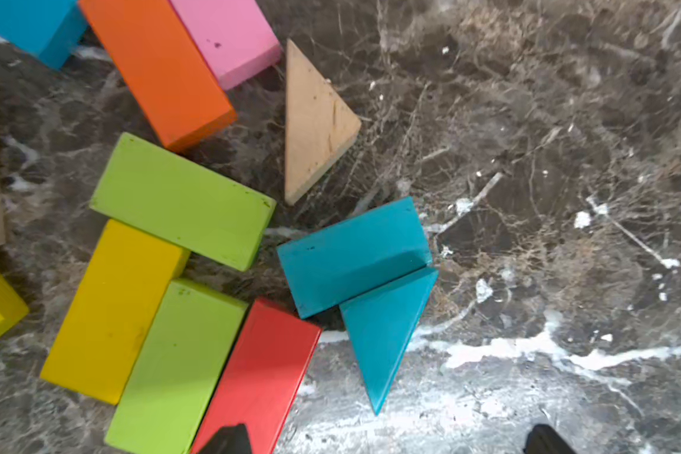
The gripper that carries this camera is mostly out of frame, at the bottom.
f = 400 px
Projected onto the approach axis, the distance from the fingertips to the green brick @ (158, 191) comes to 77 mm.
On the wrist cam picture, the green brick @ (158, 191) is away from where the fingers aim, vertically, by 30 mm up.
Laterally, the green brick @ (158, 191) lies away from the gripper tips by 86 mm left.
